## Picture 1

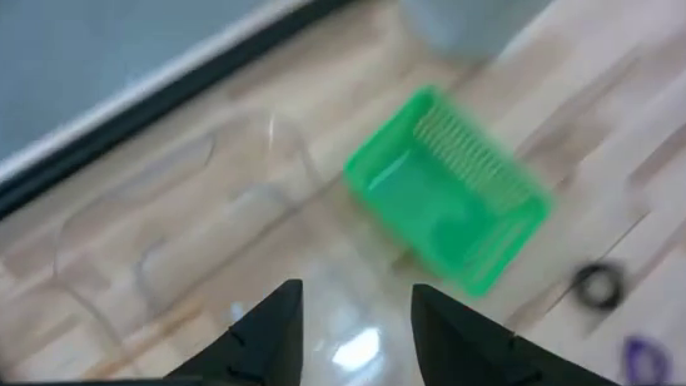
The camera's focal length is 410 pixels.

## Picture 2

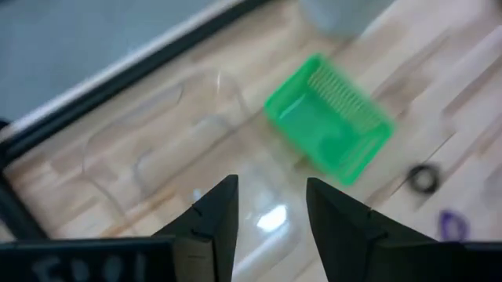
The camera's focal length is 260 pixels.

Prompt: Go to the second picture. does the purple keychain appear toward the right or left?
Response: Right

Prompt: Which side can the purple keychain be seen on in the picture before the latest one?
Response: Right

